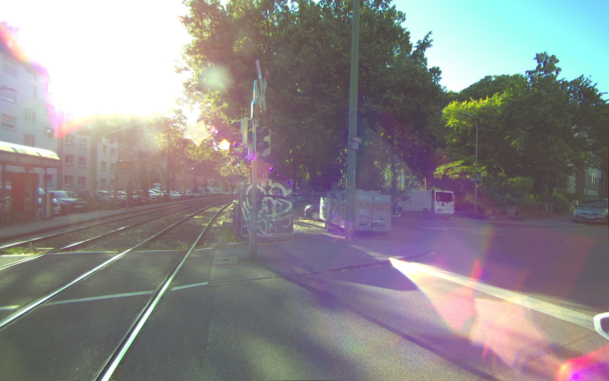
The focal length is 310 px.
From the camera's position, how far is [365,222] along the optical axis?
1056 centimetres

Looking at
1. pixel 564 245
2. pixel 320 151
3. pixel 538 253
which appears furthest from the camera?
pixel 320 151

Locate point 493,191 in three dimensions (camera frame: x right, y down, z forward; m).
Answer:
(13.62, -0.07, 22.83)

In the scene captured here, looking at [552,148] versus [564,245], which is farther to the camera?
[552,148]

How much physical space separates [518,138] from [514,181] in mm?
3447

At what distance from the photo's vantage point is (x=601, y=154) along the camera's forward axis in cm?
2775

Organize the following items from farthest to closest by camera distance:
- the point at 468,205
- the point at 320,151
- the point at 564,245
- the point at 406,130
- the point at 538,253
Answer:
the point at 468,205 > the point at 320,151 > the point at 406,130 > the point at 564,245 > the point at 538,253

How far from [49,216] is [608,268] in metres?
18.2

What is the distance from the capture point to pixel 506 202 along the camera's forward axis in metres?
22.0

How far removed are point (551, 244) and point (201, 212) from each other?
62.0 feet

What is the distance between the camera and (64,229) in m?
11.0

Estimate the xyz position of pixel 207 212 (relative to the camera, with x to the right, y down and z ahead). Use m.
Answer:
(-6.79, 1.27, 21.37)

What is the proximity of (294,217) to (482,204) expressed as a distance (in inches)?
571

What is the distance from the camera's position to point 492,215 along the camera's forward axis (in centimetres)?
2113

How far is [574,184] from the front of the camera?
46.2 m

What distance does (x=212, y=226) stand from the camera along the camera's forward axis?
13.5 m

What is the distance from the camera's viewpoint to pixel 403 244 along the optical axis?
8856 millimetres

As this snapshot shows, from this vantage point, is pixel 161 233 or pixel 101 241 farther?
pixel 161 233

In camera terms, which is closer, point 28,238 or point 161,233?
point 28,238

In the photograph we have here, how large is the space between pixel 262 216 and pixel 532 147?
93.0ft

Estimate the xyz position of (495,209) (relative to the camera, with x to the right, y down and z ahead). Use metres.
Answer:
(12.95, 1.06, 21.46)

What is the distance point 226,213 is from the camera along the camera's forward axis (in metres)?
18.1

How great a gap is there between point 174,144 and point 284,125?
3125 cm
